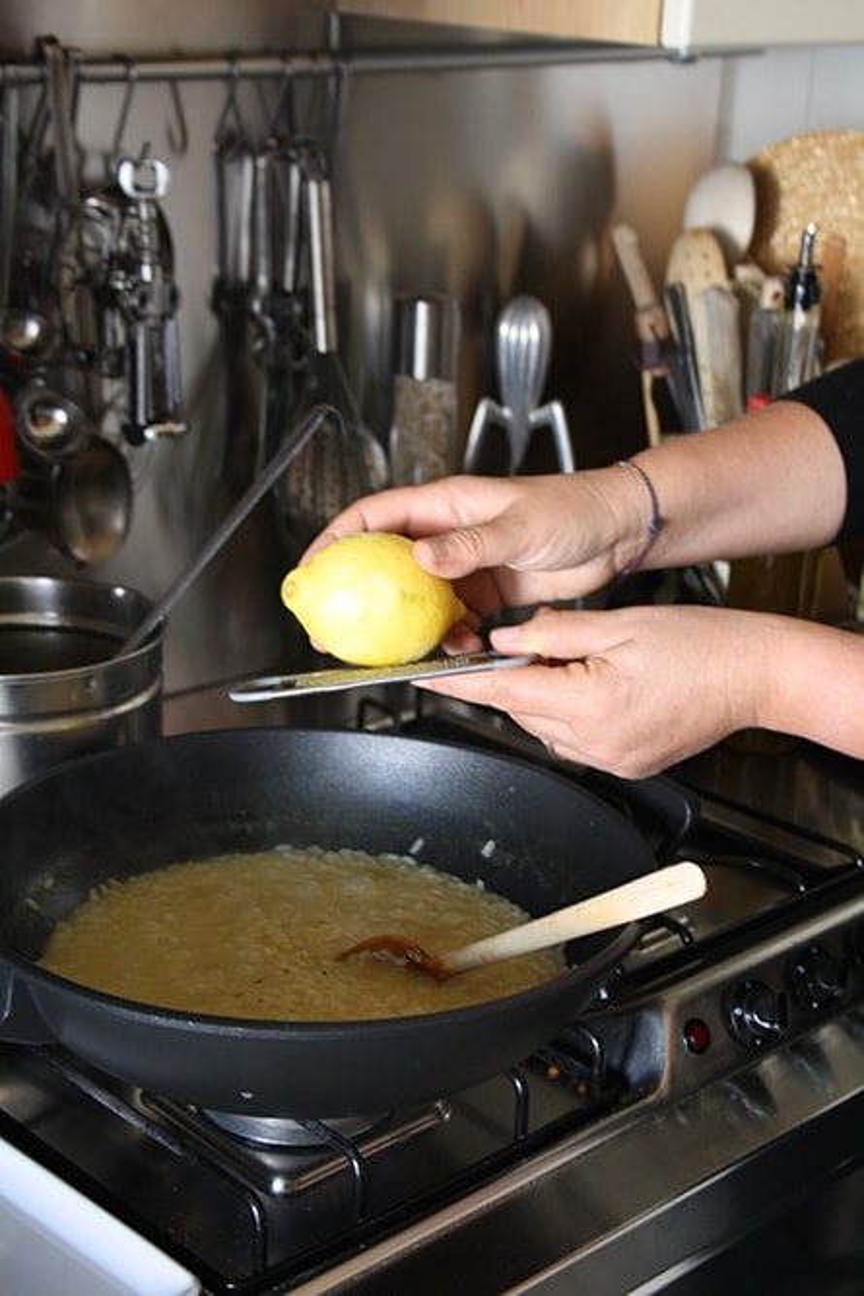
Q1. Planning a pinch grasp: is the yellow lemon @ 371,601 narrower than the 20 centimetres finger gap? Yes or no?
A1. yes

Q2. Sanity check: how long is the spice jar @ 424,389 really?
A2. 14 centimetres

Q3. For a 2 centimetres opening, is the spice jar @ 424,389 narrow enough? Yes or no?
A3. no

